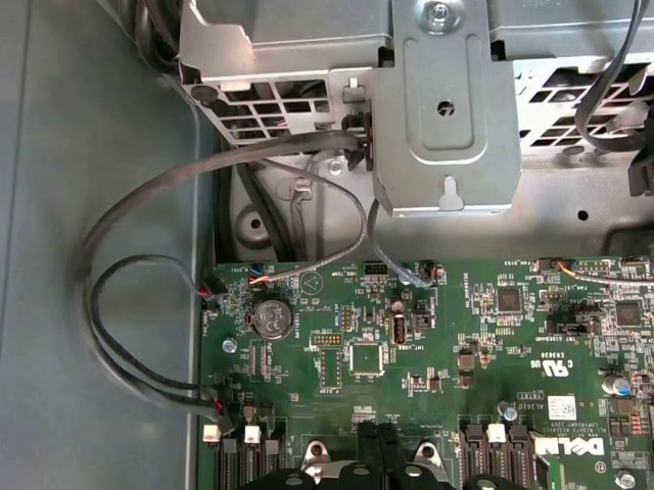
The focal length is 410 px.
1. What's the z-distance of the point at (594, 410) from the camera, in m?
0.198m.
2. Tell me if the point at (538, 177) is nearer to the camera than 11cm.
No.
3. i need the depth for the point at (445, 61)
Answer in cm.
14.1cm.
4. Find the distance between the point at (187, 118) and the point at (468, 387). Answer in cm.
20.2cm.
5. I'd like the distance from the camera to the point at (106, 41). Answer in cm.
14.8cm.
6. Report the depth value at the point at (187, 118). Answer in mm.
216mm.
